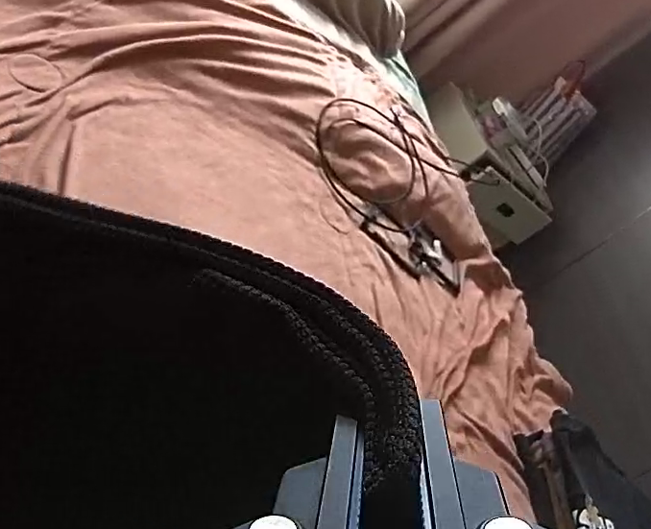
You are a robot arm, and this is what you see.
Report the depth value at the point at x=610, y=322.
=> 62.5 inches
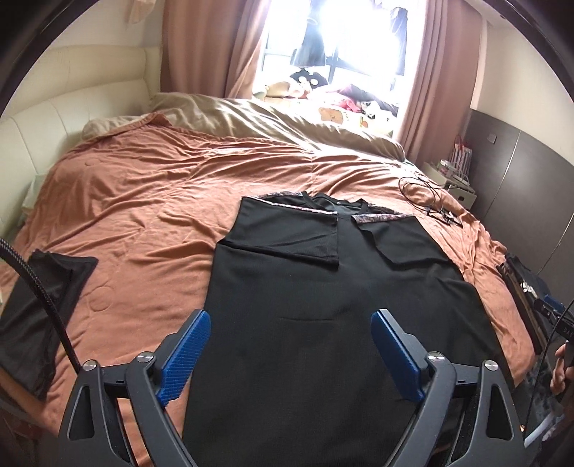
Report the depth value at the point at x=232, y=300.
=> 12.0 inches
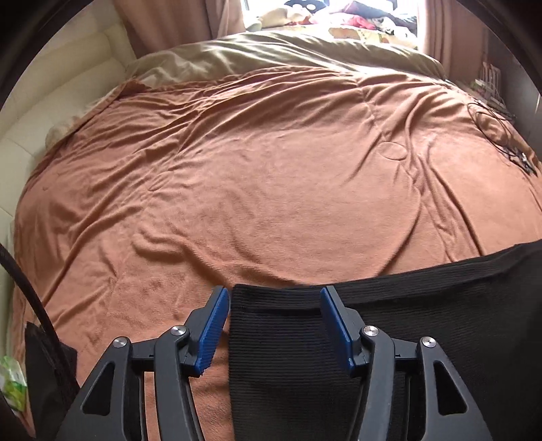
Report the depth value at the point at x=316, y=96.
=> 14.2 inches
